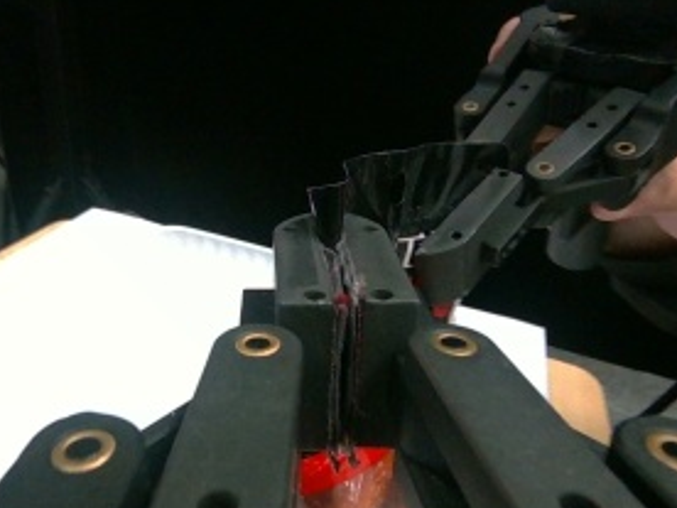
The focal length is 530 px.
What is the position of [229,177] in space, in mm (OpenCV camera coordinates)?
(-262, -182, 1244)

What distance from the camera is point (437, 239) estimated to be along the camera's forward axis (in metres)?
0.148

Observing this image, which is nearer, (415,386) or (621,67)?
(415,386)

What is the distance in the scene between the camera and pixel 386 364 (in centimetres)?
8.0

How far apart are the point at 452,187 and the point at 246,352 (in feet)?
0.346

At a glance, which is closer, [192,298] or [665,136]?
[665,136]

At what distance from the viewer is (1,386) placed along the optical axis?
34.9cm

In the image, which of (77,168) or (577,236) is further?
(77,168)

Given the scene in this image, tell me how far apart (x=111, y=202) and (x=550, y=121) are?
1.383 meters

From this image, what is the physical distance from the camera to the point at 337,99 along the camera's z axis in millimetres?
1095

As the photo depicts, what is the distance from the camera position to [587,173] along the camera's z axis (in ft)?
0.559

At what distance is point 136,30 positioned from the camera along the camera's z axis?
45.65 inches

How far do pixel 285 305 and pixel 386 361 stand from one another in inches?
0.67

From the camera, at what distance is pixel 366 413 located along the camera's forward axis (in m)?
0.083

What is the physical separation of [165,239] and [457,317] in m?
0.275

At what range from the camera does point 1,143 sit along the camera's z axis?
1.320m

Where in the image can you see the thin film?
[386,180]

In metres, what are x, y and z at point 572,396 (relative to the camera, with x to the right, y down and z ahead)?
(0.192, 0.118, 0.468)
